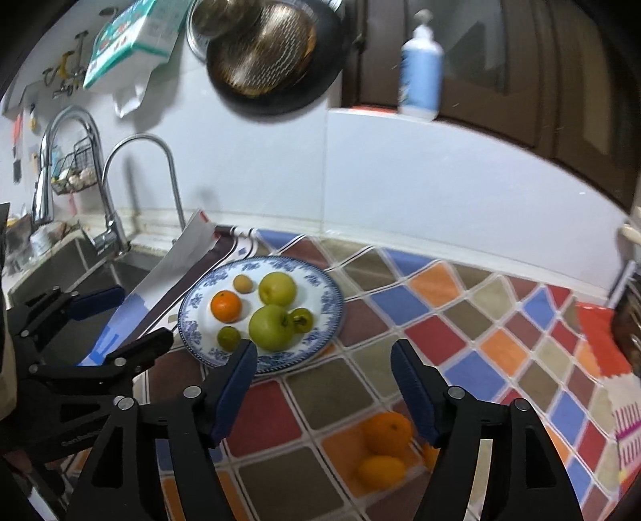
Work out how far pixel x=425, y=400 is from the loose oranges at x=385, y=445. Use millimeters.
The actual distance between pixel x=425, y=400 and the loose oranges at x=385, y=445 is close to 126 millimeters.

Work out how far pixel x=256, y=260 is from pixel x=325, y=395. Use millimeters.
The actual distance between pixel x=256, y=260 and pixel x=325, y=395 is close to 250 millimeters.

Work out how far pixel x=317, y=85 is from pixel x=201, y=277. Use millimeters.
The actual distance between pixel x=317, y=85 and pixel x=201, y=277 is close to 345 millimeters.

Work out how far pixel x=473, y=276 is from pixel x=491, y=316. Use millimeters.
The actual distance between pixel x=473, y=276 and pixel x=491, y=316 is close to 73 millimeters.

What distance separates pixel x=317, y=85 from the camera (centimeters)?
Looking through the camera, pixel x=317, y=85 is about 26.7 centimeters away.

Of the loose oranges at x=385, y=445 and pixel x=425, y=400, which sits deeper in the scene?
Of the loose oranges at x=385, y=445 and pixel x=425, y=400, the one with the larger depth is the loose oranges at x=385, y=445.

